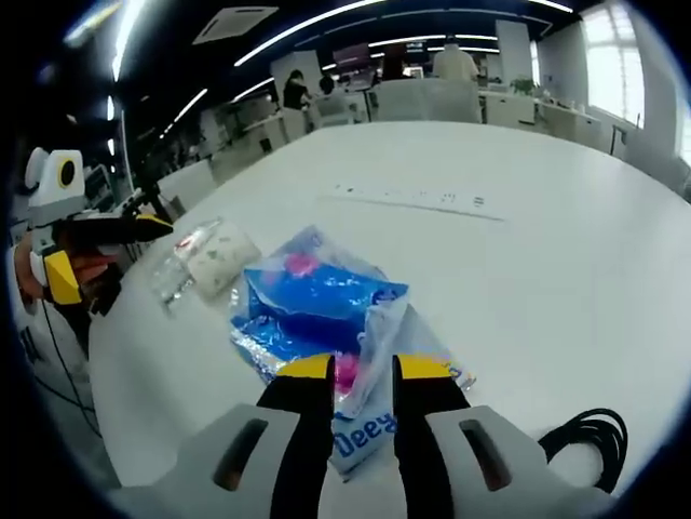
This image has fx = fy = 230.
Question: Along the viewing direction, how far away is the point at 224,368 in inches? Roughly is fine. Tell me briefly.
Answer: Depth: 7 in.

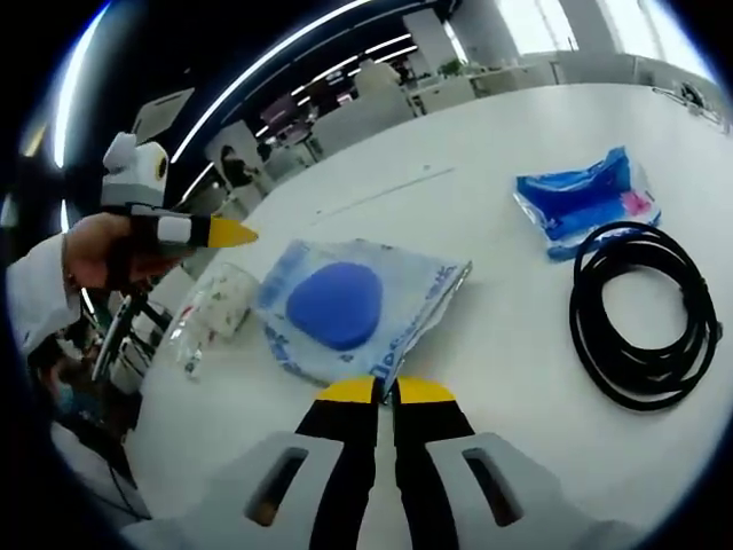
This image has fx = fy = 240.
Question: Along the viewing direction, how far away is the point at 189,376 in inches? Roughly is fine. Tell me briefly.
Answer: Depth: 9 in.

